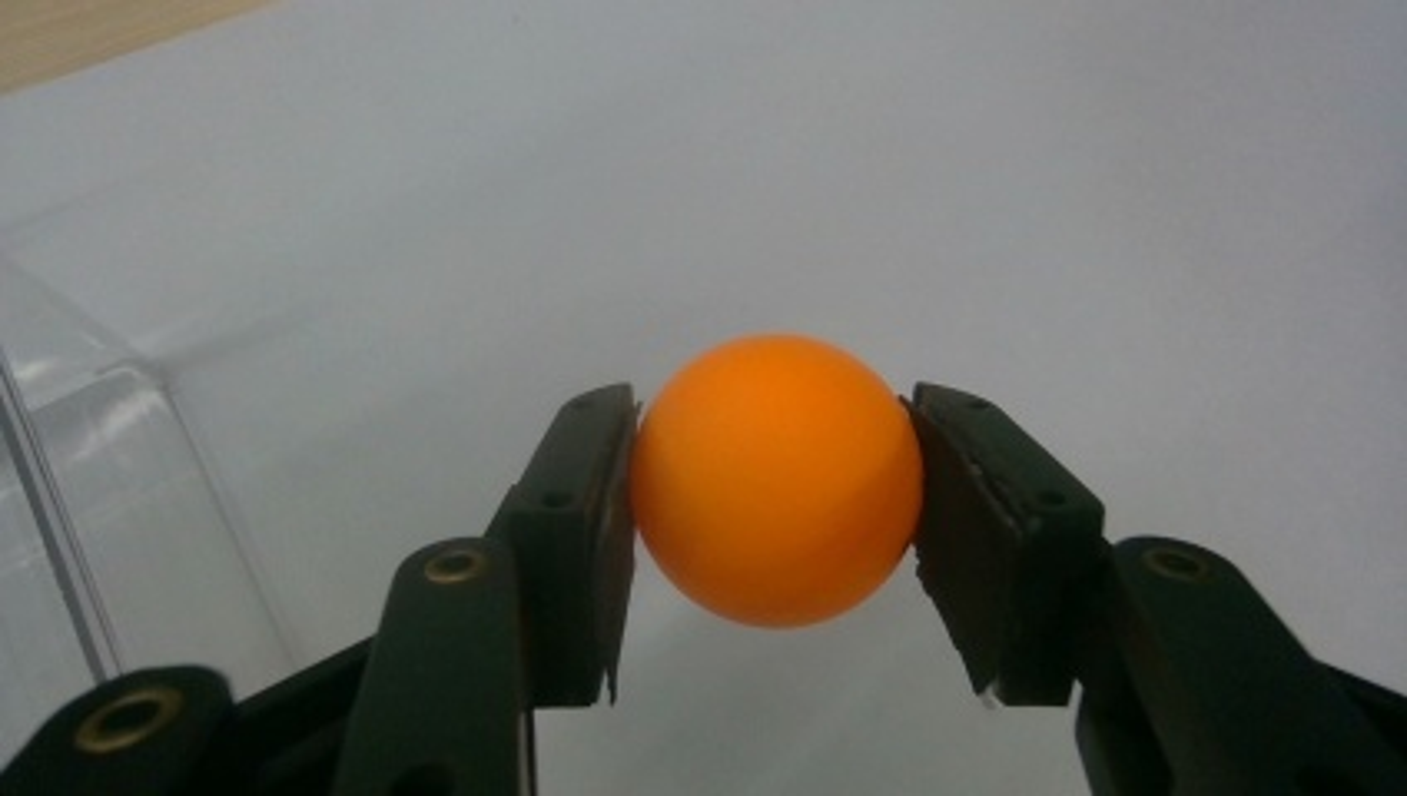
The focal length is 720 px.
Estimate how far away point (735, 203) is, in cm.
23.9
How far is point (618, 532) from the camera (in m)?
0.09
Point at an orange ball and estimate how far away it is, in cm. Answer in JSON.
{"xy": [774, 459], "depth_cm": 8.2}
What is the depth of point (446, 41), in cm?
25.5
